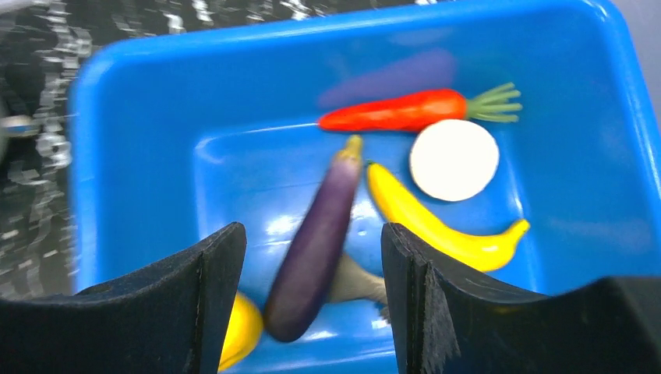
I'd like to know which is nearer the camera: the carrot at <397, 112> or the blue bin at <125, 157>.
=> The blue bin
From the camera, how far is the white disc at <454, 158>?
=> About 311 millimetres
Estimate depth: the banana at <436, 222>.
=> About 305 millimetres
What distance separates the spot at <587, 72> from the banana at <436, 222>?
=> About 161 millimetres
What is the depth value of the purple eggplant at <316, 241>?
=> About 293 millimetres
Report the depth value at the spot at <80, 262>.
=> About 216 millimetres
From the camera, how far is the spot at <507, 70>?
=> About 304 millimetres
